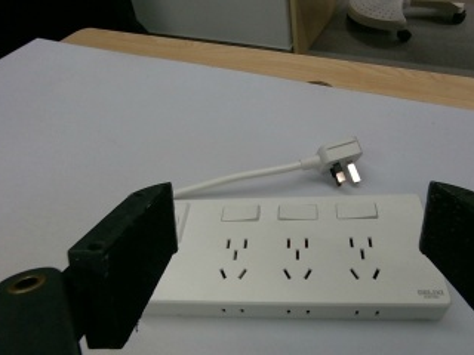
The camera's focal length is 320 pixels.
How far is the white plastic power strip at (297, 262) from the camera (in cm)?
23.1
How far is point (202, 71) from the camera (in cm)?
44.5
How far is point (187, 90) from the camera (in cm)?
41.9
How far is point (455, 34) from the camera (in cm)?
154.5
